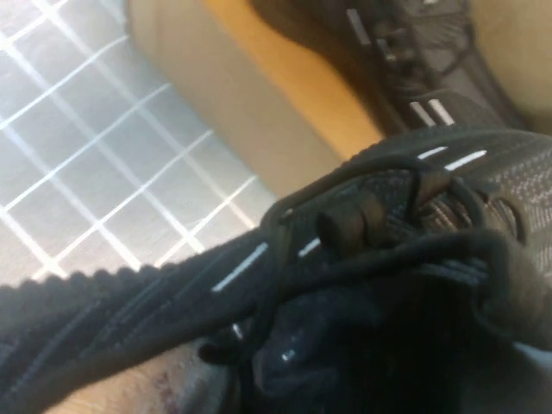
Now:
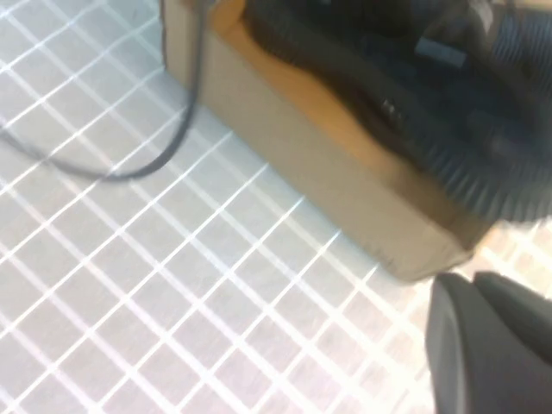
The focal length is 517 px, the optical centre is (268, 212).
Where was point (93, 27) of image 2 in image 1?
out of view
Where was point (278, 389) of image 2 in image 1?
out of view
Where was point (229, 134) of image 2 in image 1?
[210, 130]
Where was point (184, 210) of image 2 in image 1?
[143, 231]
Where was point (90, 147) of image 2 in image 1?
[22, 141]
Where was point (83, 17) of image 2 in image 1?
out of view
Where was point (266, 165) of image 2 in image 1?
[256, 173]
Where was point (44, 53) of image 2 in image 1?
out of view
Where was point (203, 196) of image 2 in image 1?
[170, 212]
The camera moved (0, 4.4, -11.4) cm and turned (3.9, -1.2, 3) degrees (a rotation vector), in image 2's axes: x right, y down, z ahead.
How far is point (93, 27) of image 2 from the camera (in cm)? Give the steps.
Match in image 1: out of view, so can't triangulate
Depth by eye: about 52.3 cm
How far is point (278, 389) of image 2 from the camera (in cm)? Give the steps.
Match in image 1: out of view, so can't triangulate
Depth by eye: about 44.0 cm
